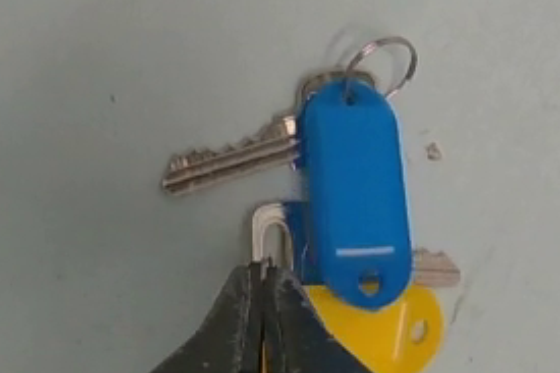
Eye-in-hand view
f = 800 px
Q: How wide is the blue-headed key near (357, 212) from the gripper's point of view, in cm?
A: Maybe 2.2 cm.
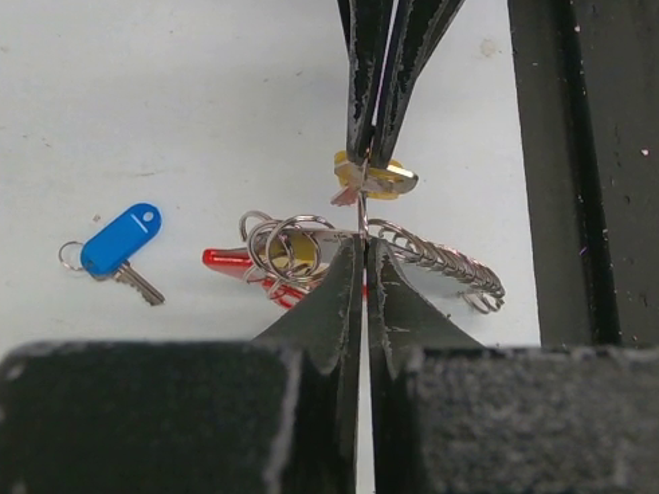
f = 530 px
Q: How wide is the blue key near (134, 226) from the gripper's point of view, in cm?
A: Maybe 2.2 cm.
